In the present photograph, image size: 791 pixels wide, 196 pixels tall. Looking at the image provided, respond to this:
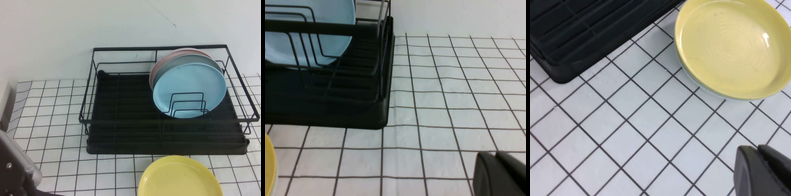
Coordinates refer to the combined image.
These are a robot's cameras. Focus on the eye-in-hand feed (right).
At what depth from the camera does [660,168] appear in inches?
14.24

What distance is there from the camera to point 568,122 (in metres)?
0.374

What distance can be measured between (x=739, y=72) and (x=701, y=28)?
0.094m

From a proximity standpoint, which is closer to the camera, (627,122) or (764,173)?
(764,173)

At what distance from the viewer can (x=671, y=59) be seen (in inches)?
17.10

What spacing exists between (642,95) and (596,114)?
0.257 feet

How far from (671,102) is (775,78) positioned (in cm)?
16.4

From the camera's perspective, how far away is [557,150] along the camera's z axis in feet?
1.171

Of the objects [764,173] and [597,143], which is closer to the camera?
[764,173]

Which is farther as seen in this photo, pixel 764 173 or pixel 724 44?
pixel 724 44

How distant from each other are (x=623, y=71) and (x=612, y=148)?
130mm

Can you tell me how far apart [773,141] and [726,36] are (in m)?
0.184

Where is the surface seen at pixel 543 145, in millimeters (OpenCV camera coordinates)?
(-170, 65, 359)

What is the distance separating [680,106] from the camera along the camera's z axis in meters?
0.403

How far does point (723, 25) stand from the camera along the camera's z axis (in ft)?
1.375

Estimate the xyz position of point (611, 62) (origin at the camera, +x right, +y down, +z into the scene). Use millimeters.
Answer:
(-84, -64, 421)

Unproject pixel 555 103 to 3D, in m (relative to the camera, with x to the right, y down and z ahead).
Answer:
(-0.165, 0.005, 0.388)

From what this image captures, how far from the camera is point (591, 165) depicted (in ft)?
1.158

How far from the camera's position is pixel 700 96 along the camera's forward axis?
0.412 m

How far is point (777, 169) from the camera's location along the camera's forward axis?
0.306 ft

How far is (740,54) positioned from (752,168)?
343 mm
